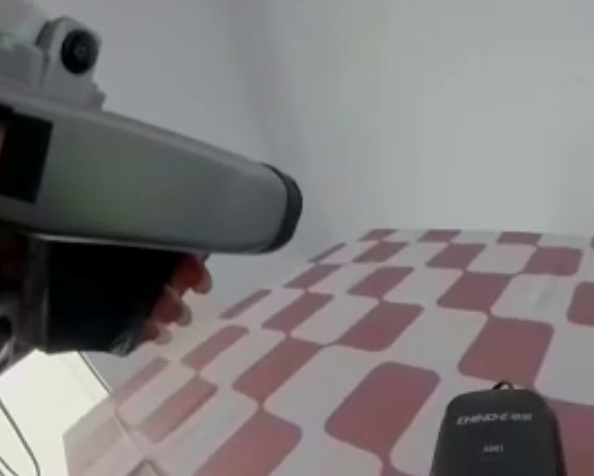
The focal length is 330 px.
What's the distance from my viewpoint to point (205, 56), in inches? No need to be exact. Its depth is about 58 in.
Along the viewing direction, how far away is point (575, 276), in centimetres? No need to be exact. That's 27 cm.
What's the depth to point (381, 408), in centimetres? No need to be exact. The camera is 22 cm from point (381, 408).
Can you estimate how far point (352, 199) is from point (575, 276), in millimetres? 1161 mm or so.
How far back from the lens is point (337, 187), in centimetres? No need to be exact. I'd estimate 146 cm.
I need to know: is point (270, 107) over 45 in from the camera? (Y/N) Y
